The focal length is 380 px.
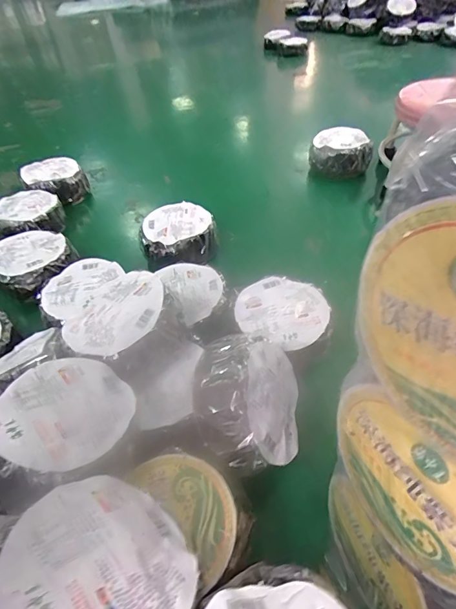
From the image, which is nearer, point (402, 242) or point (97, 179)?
point (402, 242)

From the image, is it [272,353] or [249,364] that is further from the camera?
[272,353]

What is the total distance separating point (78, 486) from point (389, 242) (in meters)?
0.358

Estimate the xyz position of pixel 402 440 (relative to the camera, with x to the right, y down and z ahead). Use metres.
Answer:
(0.125, 0.097, 0.273)

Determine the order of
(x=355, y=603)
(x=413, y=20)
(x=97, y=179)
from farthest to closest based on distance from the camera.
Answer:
(x=413, y=20) > (x=97, y=179) > (x=355, y=603)

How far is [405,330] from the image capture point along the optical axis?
0.208m

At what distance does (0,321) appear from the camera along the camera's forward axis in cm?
69.4

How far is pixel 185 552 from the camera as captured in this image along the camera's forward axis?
1.163 ft

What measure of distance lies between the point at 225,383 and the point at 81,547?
22.1cm

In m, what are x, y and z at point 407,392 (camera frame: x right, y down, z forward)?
(0.107, 0.052, 0.226)

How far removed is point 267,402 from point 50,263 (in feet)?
1.920

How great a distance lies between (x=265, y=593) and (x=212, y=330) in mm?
388

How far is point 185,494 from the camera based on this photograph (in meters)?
0.456

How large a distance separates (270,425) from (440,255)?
35.8 cm

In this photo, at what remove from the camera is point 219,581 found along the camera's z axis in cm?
39.6

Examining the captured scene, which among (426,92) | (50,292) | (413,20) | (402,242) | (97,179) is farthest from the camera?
(413,20)

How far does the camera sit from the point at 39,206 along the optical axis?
974mm

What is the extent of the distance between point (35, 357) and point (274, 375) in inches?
13.58

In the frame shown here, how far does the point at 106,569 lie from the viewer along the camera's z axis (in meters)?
0.312

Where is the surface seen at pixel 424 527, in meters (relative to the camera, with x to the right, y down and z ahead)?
(0.144, 0.164, 0.280)

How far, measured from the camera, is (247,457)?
18.43 inches

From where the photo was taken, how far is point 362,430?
315 millimetres
